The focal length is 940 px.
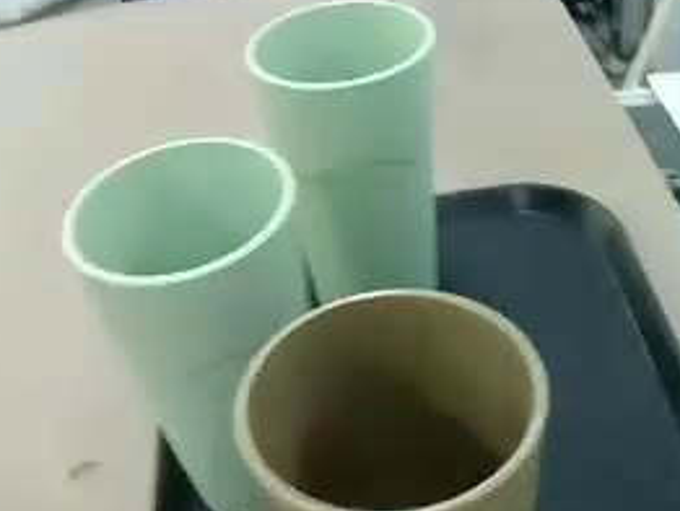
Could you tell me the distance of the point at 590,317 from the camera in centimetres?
49.5

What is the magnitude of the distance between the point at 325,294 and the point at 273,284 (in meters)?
0.162

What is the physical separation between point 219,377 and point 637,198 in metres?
0.335

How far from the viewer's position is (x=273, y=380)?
0.926 feet

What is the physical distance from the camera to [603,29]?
2.295m

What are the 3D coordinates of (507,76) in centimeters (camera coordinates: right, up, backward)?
(12.7, 14.0, -71.6)

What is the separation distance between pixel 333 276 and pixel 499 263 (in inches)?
4.47

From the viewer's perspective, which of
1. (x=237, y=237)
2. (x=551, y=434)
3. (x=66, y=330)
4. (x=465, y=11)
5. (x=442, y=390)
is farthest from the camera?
(x=465, y=11)

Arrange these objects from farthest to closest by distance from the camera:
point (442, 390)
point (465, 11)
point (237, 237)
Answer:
point (465, 11) → point (237, 237) → point (442, 390)

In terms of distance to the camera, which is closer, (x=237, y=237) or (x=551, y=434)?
(x=237, y=237)

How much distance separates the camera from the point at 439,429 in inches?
12.52

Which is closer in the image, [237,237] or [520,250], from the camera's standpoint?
[237,237]

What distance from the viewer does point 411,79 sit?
41.0 centimetres

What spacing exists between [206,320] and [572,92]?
0.446m

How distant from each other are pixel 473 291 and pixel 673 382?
128mm

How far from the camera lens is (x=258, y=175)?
368mm

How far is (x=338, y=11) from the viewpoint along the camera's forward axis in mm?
460

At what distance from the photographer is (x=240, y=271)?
0.320 metres

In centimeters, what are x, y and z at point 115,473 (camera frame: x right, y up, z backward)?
(-11.6, -10.8, -46.2)

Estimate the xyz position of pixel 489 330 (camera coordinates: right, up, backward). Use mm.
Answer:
(44, -22, -278)

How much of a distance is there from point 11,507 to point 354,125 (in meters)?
0.258

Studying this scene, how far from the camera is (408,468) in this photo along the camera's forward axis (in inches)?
13.10

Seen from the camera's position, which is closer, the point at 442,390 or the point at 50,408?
the point at 442,390
